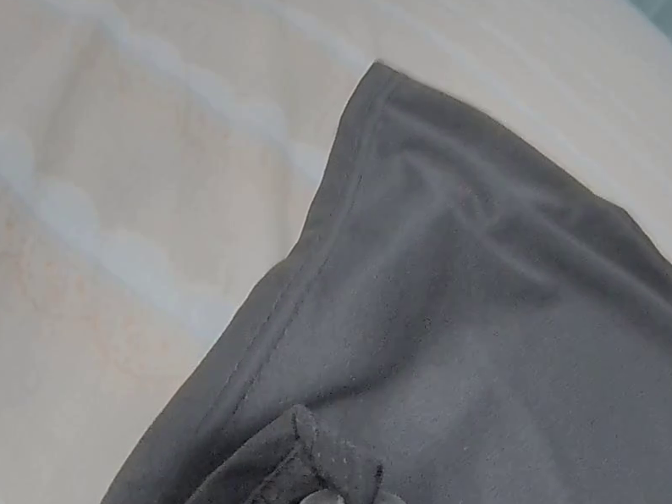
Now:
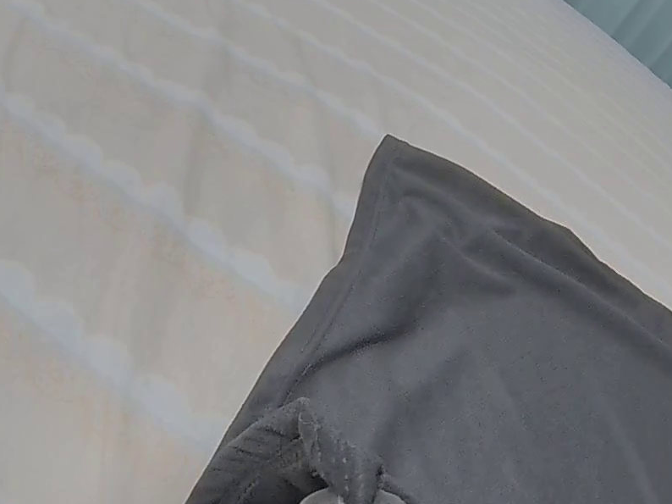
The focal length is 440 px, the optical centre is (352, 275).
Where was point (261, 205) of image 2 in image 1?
[168, 158]
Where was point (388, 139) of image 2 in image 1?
[379, 67]
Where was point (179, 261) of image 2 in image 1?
[14, 251]
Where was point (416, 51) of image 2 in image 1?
out of view
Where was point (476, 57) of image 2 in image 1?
out of view
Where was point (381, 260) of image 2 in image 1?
[360, 249]
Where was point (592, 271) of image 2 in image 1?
[654, 269]
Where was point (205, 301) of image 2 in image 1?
[46, 321]
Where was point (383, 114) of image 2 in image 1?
[375, 42]
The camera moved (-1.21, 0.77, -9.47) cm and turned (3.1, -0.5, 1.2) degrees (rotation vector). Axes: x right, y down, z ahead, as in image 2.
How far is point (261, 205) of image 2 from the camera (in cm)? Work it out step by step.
Match in image 1: (168, 158)
Lens distortion: too large to triangulate
Estimated depth ≈ 23.7 cm
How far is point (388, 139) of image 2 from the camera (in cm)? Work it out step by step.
Match in image 1: (379, 67)
Lens distortion: too large to triangulate
Estimated depth ≈ 29.2 cm
